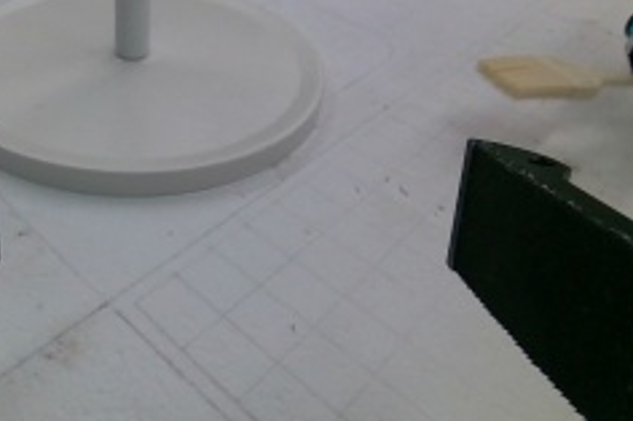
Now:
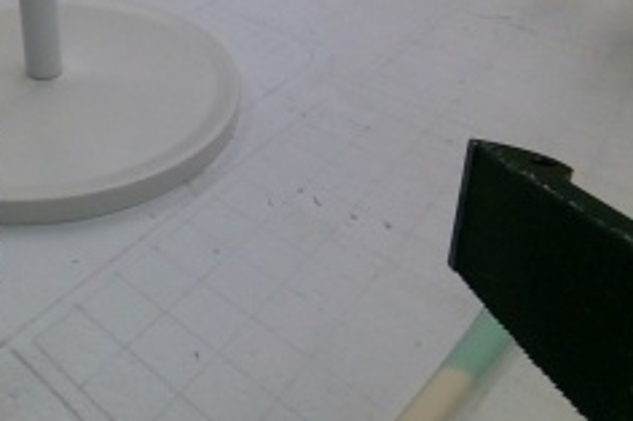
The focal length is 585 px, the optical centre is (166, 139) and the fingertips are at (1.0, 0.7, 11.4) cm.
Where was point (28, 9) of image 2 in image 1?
out of view
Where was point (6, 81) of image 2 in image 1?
[97, 60]
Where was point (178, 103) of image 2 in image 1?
[263, 89]
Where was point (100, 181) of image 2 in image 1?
[193, 158]
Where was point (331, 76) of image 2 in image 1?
[411, 71]
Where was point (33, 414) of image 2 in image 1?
[139, 370]
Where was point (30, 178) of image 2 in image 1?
[124, 153]
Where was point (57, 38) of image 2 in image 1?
[148, 21]
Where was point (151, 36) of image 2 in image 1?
[234, 24]
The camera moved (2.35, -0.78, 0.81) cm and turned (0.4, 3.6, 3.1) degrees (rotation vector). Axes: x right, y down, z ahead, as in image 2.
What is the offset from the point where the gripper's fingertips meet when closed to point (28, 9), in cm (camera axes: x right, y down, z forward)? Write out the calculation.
In image 1: out of view, so can't triangulate
Depth by eye ≈ 28.5 cm
Right of the camera = (x - centre x) · depth / focal length = (28 - 166) · 28.5 / 585 = -6.7 cm
Down from the camera = (y - centre y) · depth / focal length = (9 - 139) · 28.5 / 585 = -6.3 cm
Offset = (right, down, depth) - fingertips = (-6.7, -6.3, 28.5) - (1.0, 0.7, 11.4) = (-7.7, -7.0, 17.1) cm
Between the fingers? no
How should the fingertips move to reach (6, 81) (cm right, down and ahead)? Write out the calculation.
In image 1: (97, 60)
Lens distortion: small
Without the rotation = (97, 60) rotated by (-0.4, -3.6, -3.1) degrees = (55, 68)
Disparity in x = 55 - 6 = 49 px
Pixels from centre = 55 - 166 = -111 px
Depth = (focal length · move right - pixels from centre · move ahead) / disparity = (585 · 2.35 - (-111) · 0.81) / 49 = (1374.75 - (-89.91)) / 49 = 1464.66 / 49 = 29.9 cm
Right of the camera = (x - centre x) · depth / focal length = (6 - 166) · 29.9 / 585 = -8.2 cm
Down from the camera = (y - centre y) · depth / focal length = (81 - 139) · 29.9 / 585 = -3.0 cm
Offset = (right, down, depth) - fingertips = (-8.2, -3.0, 29.9) - (1.0, 0.7, 11.4) = (-9.2, -3.7, 18.5) cm
Between the fingers? no
